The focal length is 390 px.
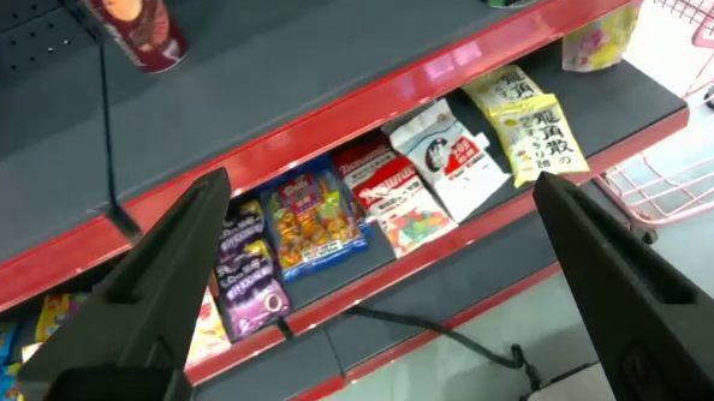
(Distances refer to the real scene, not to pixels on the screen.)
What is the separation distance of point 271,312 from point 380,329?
0.434m

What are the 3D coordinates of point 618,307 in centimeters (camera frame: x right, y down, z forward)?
(5.4, 2.2, 8.3)

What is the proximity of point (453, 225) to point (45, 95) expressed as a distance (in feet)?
2.070

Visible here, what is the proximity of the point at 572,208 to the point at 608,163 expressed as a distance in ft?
2.621

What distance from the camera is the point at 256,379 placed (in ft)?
3.426

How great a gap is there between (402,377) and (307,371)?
0.829ft

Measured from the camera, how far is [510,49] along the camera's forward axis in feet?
1.276

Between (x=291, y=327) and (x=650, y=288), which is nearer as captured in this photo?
(x=650, y=288)

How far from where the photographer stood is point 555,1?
0.378 m

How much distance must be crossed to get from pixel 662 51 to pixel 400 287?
1232 millimetres

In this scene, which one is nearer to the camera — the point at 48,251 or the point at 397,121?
the point at 48,251

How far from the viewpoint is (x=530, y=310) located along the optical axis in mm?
1090

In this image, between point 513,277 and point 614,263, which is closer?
point 614,263

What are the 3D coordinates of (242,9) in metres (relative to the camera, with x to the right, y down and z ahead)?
(-0.141, -0.235, 0.485)

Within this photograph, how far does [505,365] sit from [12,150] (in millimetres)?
1090

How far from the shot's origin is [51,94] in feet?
1.590

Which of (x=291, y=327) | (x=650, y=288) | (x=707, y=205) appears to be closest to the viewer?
(x=650, y=288)

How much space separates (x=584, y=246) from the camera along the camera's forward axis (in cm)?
9.4

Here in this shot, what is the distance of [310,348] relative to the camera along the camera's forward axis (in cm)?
105.6

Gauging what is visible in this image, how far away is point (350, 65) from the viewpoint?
1.240 feet

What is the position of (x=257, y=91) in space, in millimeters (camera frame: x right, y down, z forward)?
(-98, -107, 390)

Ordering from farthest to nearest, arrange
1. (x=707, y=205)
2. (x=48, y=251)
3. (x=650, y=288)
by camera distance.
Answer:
(x=707, y=205)
(x=48, y=251)
(x=650, y=288)

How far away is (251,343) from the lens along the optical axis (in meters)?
0.709
